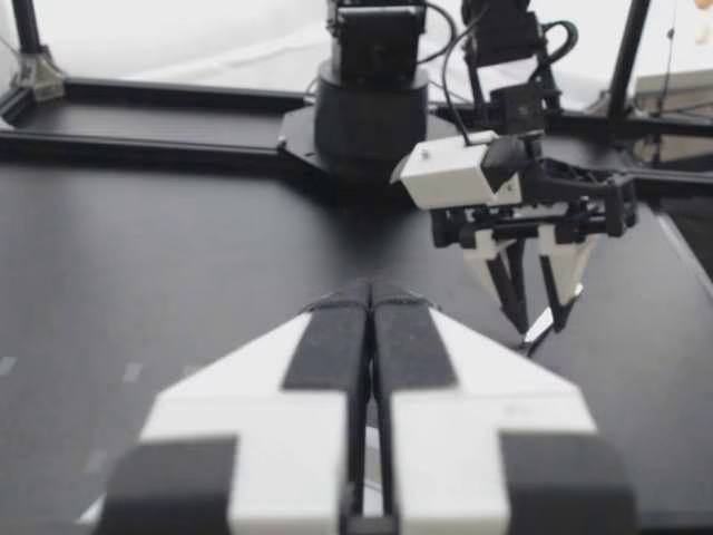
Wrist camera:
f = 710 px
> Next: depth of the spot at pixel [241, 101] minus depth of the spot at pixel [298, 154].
Around 0.147 m
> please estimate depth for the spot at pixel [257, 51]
Around 1.038 m
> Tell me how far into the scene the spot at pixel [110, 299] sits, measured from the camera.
Around 0.554 m
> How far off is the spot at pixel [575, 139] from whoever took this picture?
Around 0.854 m
